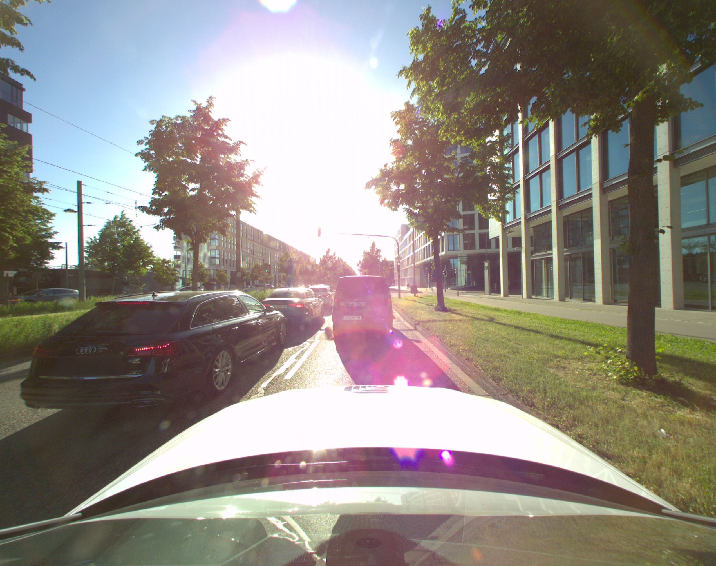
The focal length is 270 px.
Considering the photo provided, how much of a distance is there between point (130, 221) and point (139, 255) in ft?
54.6

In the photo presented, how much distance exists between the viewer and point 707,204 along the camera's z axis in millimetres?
12732

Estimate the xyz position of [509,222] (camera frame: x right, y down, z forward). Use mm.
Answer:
(15311, -6001, 27103)

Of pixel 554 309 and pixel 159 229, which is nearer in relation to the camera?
pixel 159 229

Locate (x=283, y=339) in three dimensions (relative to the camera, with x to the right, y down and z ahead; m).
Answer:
(-1.82, 1.37, 6.81)

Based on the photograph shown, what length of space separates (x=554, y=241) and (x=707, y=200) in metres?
7.94

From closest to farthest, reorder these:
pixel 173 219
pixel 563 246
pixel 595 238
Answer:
1. pixel 173 219
2. pixel 595 238
3. pixel 563 246

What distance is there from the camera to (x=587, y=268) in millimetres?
19952

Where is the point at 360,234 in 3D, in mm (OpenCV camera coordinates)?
(319, -4170, 23765)

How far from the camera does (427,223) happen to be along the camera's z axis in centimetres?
1330

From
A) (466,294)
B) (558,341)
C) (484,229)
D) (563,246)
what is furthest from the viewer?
(484,229)

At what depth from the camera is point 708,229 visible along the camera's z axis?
12.6 m

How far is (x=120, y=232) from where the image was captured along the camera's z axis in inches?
1362

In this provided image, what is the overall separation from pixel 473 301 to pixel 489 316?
13290mm

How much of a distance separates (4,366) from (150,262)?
69.9 ft

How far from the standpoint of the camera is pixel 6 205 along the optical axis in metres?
14.3

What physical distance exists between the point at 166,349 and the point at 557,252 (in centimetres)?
2438

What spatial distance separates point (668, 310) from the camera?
1221cm

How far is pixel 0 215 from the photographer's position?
1373 centimetres

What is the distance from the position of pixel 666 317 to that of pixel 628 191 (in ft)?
36.2

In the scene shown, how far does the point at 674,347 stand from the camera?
5.59 metres

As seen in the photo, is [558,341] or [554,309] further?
[554,309]

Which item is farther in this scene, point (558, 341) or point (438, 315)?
point (438, 315)
